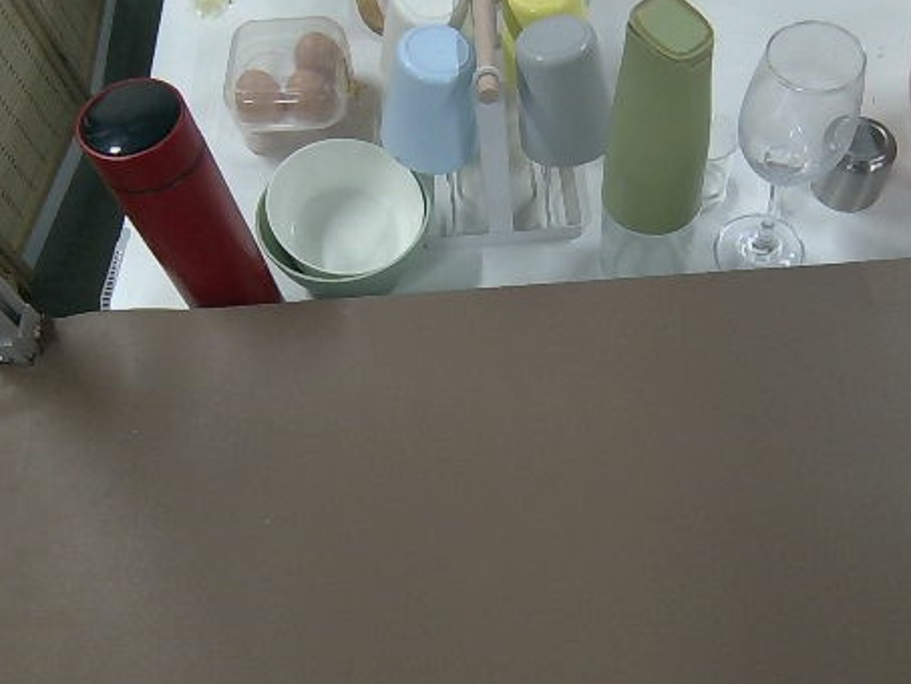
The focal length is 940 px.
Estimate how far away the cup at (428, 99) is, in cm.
64.8
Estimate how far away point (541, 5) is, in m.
0.66
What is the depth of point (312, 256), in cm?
71.8
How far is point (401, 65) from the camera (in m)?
0.63
